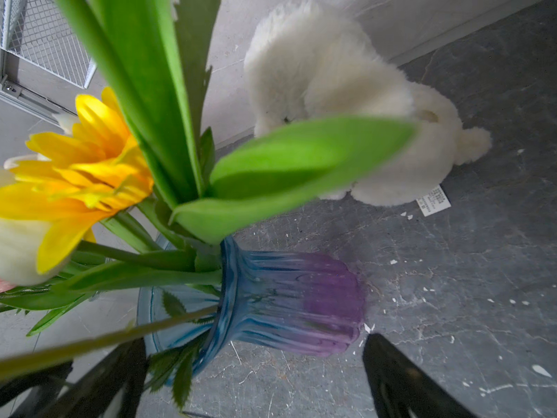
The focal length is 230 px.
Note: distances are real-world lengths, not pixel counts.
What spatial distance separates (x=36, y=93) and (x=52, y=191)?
0.709 meters

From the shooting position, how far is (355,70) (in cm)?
14.5

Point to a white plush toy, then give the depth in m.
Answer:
[353,90], 0.148 m

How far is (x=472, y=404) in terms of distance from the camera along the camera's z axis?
8.36 inches

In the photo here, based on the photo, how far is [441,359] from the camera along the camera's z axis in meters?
0.231

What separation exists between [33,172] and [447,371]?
318 mm

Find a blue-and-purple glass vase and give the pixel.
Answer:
(291, 300)

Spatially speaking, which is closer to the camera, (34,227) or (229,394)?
(34,227)

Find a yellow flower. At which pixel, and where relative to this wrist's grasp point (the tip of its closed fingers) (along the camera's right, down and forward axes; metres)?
(81, 174), offset (-0.057, -0.061, -0.023)

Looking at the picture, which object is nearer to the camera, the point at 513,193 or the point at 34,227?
the point at 34,227

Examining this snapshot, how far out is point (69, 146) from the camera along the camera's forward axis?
0.080 meters

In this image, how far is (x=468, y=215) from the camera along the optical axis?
254 millimetres

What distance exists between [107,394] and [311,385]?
28.7cm

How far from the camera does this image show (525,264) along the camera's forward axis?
221 mm

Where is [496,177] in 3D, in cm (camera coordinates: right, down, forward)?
(21.4, -2.9, 25.0)

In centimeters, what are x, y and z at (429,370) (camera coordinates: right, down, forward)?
(14.2, 14.2, 23.4)

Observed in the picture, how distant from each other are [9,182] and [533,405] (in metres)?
0.339

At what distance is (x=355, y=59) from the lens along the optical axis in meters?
0.144

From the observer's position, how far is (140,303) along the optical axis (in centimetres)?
16.4

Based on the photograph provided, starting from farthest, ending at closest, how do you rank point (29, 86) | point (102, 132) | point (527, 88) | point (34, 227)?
point (29, 86) > point (527, 88) > point (102, 132) > point (34, 227)
